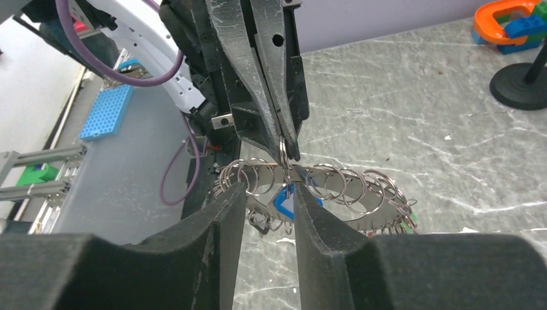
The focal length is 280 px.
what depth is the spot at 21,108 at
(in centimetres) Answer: I'd say 216.6cm.
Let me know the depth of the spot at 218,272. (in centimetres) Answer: Looks like 8.7cm.
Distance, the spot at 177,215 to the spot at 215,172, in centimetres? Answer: I'd say 12.3cm.
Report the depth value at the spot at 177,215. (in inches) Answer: It's roughly 24.3in from the lens.
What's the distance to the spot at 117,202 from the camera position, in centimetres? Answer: The camera is 69.1cm from the spot at 117,202.
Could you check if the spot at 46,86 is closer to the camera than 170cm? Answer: no
